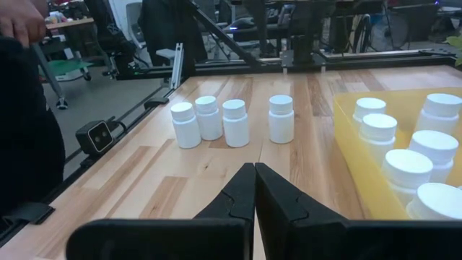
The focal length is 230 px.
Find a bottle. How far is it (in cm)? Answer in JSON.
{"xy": [281, 114], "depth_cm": 35.7}
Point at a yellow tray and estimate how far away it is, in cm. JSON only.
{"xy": [405, 100], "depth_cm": 34.8}
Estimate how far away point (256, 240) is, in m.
0.24
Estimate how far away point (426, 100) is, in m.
0.31
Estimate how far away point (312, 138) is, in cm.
38.7
